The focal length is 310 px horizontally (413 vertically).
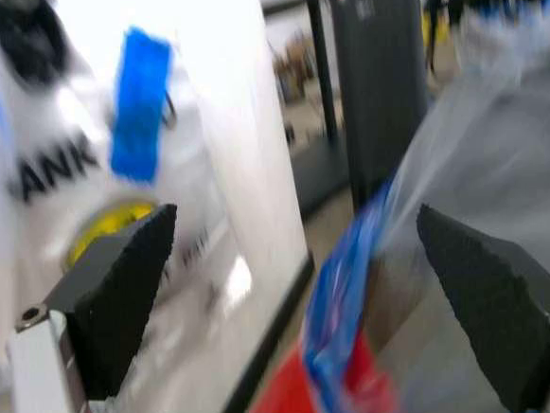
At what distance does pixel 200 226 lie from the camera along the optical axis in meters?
0.434

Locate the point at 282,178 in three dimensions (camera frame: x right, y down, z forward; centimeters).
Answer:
(1.8, -5.1, 75.7)

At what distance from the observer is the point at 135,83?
0.356 m

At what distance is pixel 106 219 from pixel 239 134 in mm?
312

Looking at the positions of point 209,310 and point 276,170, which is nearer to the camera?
point 209,310

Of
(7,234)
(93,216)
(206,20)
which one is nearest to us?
(7,234)

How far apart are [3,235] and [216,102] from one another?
0.375 meters

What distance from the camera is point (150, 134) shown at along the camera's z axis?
1.214ft

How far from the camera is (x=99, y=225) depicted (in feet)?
1.146

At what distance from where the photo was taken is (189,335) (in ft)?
1.413

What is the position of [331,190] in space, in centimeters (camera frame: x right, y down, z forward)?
(21.2, -4.3, 116.1)

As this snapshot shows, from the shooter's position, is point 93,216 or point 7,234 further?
point 93,216

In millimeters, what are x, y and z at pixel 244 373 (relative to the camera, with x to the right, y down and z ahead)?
(-59, 245, 593)

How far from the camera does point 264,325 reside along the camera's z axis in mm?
661

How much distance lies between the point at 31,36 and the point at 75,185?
0.116 metres

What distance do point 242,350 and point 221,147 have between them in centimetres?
29.4

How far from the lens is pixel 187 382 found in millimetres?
467

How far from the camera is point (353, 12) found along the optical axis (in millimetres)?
729

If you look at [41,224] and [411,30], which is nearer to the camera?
[41,224]

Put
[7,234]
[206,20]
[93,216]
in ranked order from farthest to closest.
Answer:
[206,20]
[93,216]
[7,234]

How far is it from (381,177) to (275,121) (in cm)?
31.0

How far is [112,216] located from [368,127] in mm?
633

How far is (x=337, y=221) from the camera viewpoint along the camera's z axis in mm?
1060
